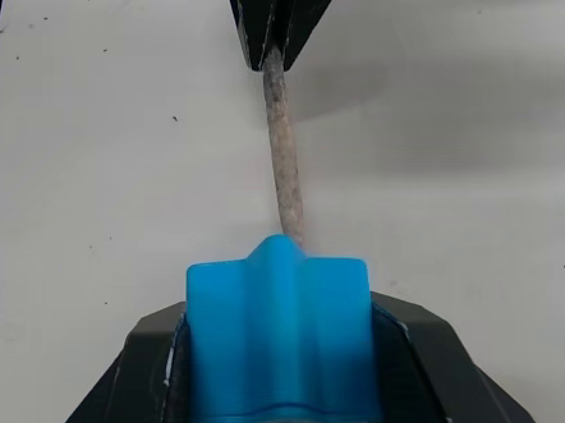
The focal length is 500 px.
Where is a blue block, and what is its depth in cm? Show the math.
Pixel: (279, 317)
Edge pixels: (192, 342), (371, 326)
Size in pixels = √((371 − 192)² + (342 − 326)²) = 180 px
Actual size ≈ 2.9 cm
Distance from the camera = focal length × actual size / size in pixels = 500 × 2.9 / 180 = 8.1 cm
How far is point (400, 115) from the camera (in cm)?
11.6
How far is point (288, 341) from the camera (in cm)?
7.6
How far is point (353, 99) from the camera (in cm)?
11.8
